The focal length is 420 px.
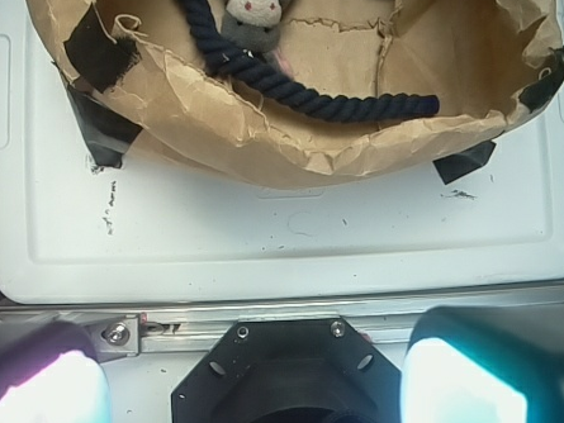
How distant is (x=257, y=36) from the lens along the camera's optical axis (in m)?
0.262

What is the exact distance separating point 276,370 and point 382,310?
84mm

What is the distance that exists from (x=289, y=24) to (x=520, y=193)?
0.198m

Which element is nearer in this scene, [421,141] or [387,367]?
[421,141]

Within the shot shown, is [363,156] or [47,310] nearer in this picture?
[363,156]

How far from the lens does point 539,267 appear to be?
0.967ft

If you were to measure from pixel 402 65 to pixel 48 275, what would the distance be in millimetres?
286

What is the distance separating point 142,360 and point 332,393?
0.142 meters

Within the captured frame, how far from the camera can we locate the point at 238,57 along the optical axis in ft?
0.830

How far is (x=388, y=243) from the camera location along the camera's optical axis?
0.289 metres

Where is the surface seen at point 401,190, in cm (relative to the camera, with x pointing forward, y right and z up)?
(29.1, 8.1, 1.4)

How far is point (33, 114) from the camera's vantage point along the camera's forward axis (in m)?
0.276

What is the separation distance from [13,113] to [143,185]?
111 millimetres

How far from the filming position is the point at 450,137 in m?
0.170

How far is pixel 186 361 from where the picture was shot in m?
0.289

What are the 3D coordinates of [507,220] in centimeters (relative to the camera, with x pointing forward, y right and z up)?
(29.5, 15.4, -0.7)

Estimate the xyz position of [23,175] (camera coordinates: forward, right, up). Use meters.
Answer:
(0.274, -0.181, 0.025)

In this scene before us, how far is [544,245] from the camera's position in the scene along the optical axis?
0.296 meters

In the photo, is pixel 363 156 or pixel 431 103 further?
pixel 431 103

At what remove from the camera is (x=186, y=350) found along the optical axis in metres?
0.281

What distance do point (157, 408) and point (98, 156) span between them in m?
0.183
